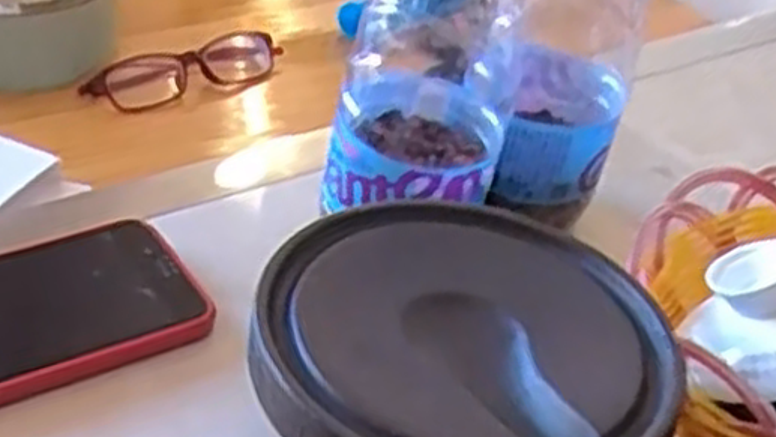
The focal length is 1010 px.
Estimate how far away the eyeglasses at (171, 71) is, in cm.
65.4
